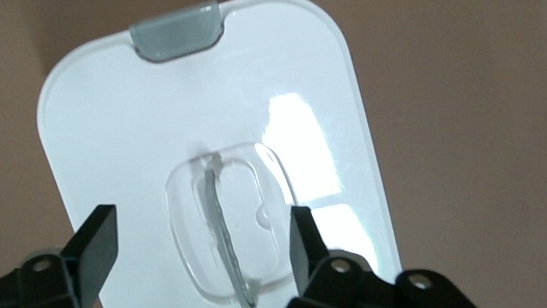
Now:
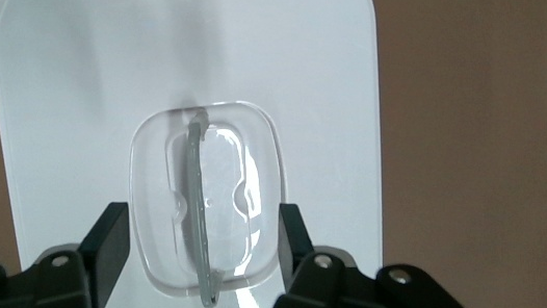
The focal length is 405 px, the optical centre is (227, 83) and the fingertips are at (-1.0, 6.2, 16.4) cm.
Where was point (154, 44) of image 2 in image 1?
[165, 110]
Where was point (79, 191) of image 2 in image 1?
[131, 235]
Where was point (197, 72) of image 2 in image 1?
[204, 125]
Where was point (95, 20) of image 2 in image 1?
[116, 101]
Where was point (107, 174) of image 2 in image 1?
[150, 218]
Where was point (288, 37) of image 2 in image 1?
[274, 81]
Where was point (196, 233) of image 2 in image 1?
[225, 254]
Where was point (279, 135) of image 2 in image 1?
[283, 163]
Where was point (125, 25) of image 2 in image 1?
[139, 100]
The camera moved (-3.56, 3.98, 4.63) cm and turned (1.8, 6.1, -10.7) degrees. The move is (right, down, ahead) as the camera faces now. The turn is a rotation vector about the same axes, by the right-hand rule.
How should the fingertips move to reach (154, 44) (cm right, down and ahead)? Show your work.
In image 1: (165, 110)
Lens distortion: small
Without the rotation = (165, 110) rotated by (-1.8, -6.1, 10.7) degrees = (115, 107)
Parallax in y = 107 - 44 = 63 px
Pixels from centre = 107 - 83 = 24 px
Depth = (focal length · move down - pixels from centre · move ahead) / parallax = (405 · 3.98 - 24 · 4.63) / 63 = (1611.9 - 111.12) / 63 = 1500.78 / 63 = 23.8 cm
Right of the camera = (x - centre x) · depth / focal length = (154 - 227) · 23.8 / 405 = -4.3 cm
Down from the camera = (y - centre y) · depth / focal length = (44 - 83) · 23.8 / 405 = -2.3 cm
From the fingertips = (right, down, depth) - fingertips = (-4.3, -2.3, 23.8) - (-1.0, 6.2, 16.4) = (-3.3, -8.5, 7.4) cm
Would the fingertips close on that exact spot? no
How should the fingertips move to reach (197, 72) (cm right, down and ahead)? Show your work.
In image 1: (204, 125)
Lens distortion: small
Without the rotation = (204, 125) rotated by (-1.8, -6.1, 10.7) degrees = (152, 129)
Parallax in y = 129 - 72 = 57 px
Pixels from centre = 129 - 83 = 46 px
Depth = (focal length · move down - pixels from centre · move ahead) / parallax = (405 · 3.98 - 46 · 4.63) / 57 = (1611.9 - 212.98) / 57 = 1398.92 / 57 = 24.5 cm
Right of the camera = (x - centre x) · depth / focal length = (197 - 227) · 24.5 / 405 = -1.8 cm
Down from the camera = (y - centre y) · depth / focal length = (72 - 83) · 24.5 / 405 = -0.7 cm
From the fingertips = (right, down, depth) - fingertips = (-1.8, -0.7, 24.5) - (-1.0, 6.2, 16.4) = (-0.8, -6.9, 8.1) cm
Would the fingertips close on that exact spot? no
